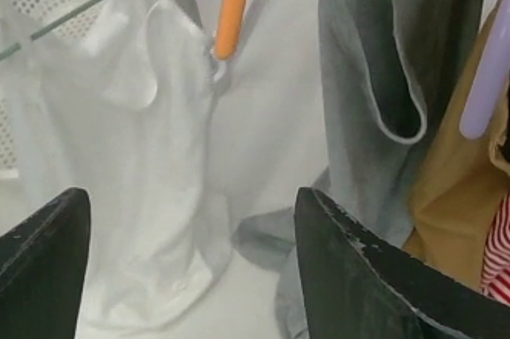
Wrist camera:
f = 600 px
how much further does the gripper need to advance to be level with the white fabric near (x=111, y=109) about 228mm
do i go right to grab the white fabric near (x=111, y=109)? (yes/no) no
